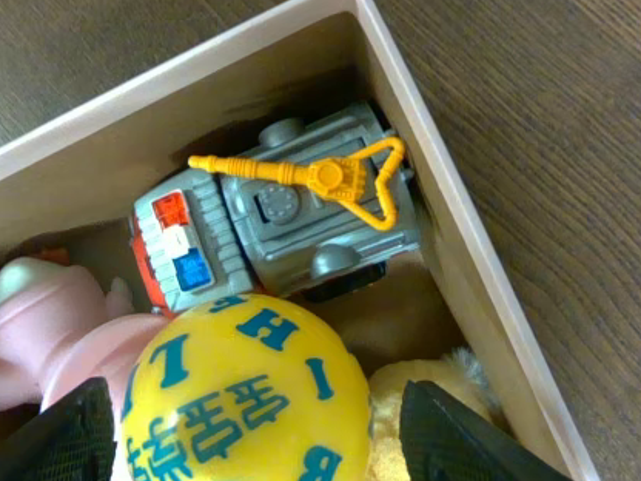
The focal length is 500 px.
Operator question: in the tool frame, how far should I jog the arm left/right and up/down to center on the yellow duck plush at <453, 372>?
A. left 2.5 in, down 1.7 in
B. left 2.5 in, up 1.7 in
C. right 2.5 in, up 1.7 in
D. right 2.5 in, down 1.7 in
D
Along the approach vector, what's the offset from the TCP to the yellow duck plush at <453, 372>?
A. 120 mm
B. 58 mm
B
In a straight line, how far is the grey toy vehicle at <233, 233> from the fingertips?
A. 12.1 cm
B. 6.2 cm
B
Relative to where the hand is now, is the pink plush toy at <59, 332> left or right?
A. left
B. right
A
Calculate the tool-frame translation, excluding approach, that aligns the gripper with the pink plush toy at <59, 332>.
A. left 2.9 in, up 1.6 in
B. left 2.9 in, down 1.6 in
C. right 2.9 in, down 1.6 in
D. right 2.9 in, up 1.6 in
B
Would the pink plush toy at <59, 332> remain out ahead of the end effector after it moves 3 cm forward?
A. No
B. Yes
B
